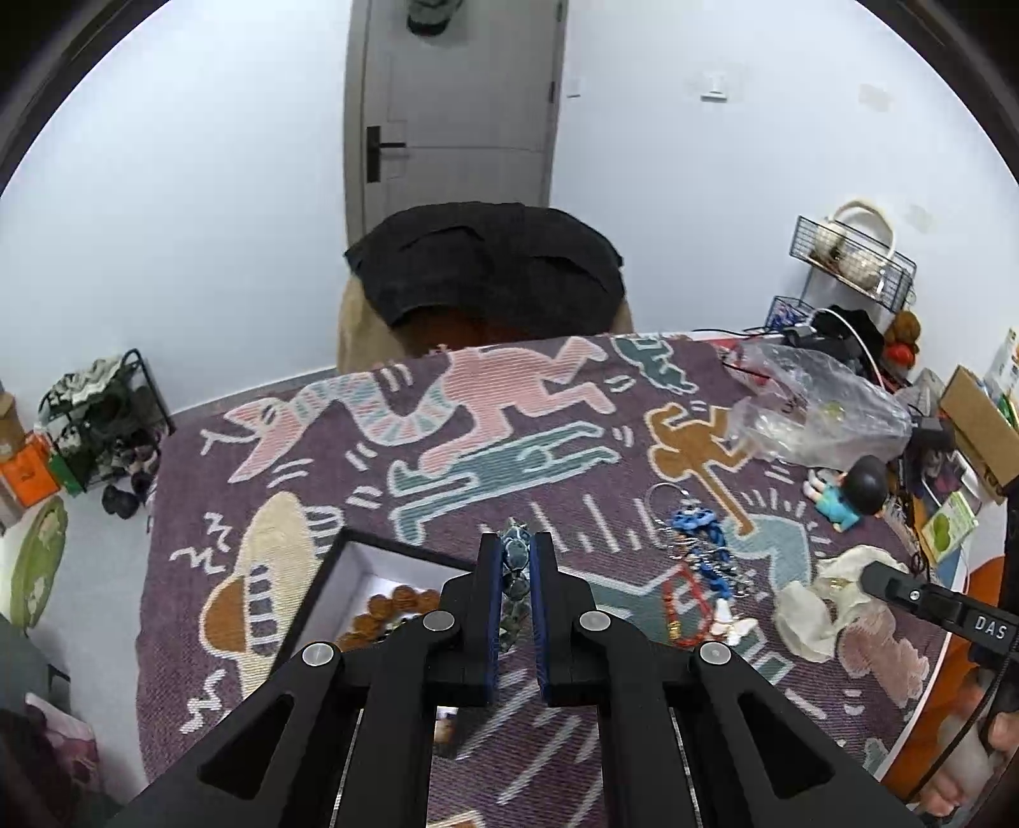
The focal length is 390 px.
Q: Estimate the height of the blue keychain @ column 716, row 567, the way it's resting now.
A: Approx. 0.025 m.
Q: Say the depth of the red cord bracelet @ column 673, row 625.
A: Approx. 0.247 m.
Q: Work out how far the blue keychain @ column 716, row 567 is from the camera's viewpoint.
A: Approx. 0.279 m.
